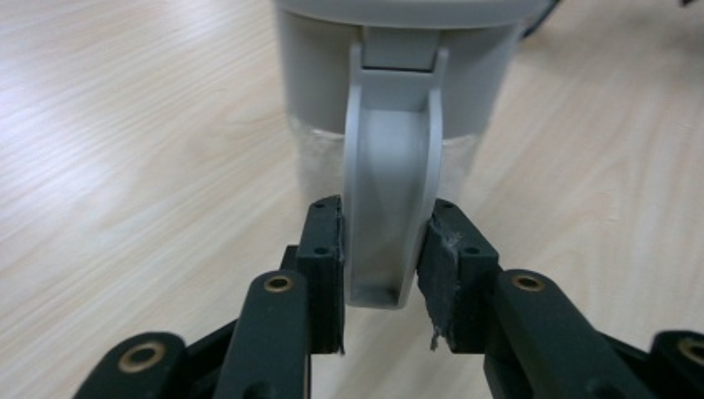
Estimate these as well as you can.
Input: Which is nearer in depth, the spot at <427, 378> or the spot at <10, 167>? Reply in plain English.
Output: The spot at <427, 378> is in front.
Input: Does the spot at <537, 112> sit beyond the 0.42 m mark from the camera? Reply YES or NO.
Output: NO.
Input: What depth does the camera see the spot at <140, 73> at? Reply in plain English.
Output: About 0.252 m.
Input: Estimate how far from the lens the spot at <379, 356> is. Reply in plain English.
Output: It's about 0.138 m away.
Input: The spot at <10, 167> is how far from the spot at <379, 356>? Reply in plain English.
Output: Estimated: 0.219 m.
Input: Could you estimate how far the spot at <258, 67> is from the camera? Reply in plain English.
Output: The spot at <258, 67> sits about 0.259 m away.
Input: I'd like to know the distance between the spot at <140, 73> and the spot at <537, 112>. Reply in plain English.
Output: Best guess: 0.270 m.
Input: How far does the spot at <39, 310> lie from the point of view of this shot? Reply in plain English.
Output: I'd estimate 0.147 m.
